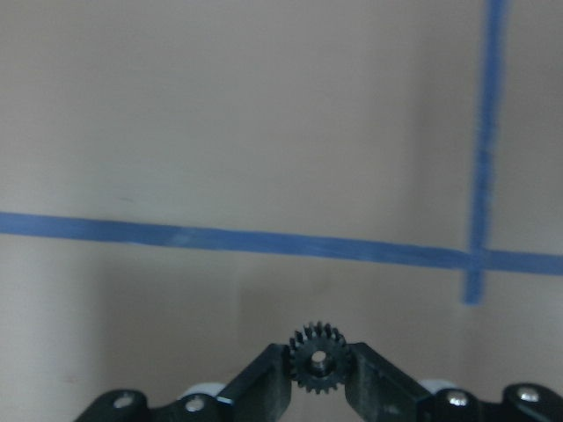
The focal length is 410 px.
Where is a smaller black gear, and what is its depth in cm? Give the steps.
Location: (319, 351)
Opposite edges: (318, 322), (322, 390)
Apparent size = sqrt((322 - 318)^2 + (390 - 322)^2) = 68 px
Actual size ≈ 2.3 cm
Depth = focal length * actual size / apparent size = 410 * 2.3 / 68 = 13.9 cm
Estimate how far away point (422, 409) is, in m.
0.102
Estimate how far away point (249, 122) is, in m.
0.188
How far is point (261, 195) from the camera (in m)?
0.191
